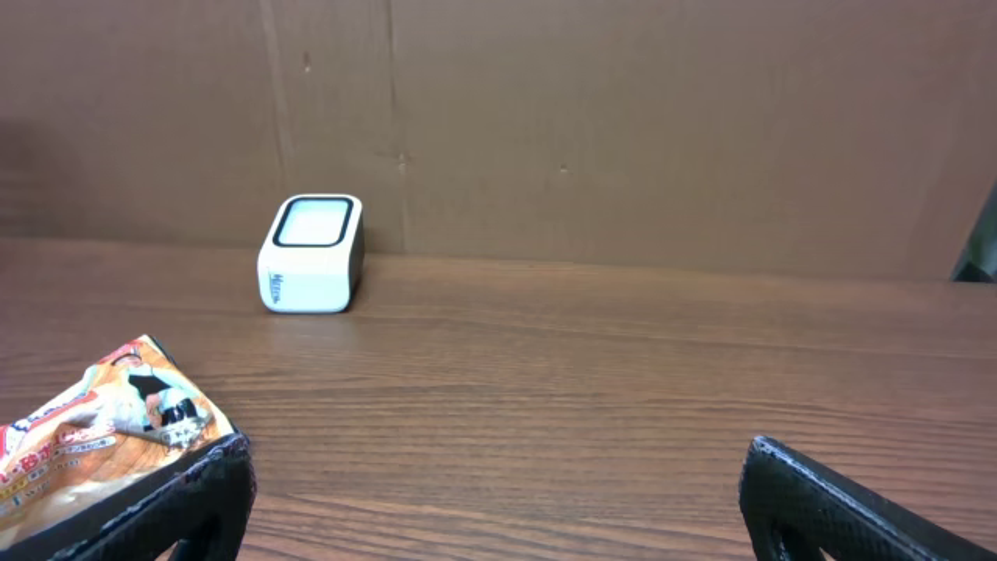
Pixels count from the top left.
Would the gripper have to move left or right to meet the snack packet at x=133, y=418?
Left
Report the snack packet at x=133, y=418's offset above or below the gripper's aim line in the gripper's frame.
5 inches down
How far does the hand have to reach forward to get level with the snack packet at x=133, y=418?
Approximately 6 inches
